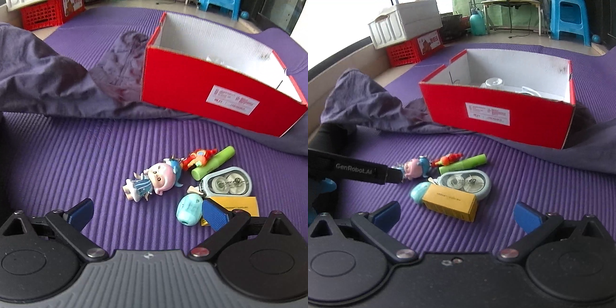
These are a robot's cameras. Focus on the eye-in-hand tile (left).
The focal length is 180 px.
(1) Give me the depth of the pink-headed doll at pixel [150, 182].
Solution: About 19.9 cm from the camera.
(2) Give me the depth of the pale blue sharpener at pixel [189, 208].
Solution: About 18.7 cm from the camera.
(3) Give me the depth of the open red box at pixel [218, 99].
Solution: About 24.6 cm from the camera.
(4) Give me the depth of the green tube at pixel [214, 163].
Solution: About 23.2 cm from the camera.
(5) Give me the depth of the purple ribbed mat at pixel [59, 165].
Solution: About 21.8 cm from the camera.
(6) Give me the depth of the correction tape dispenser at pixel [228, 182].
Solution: About 22.2 cm from the camera.
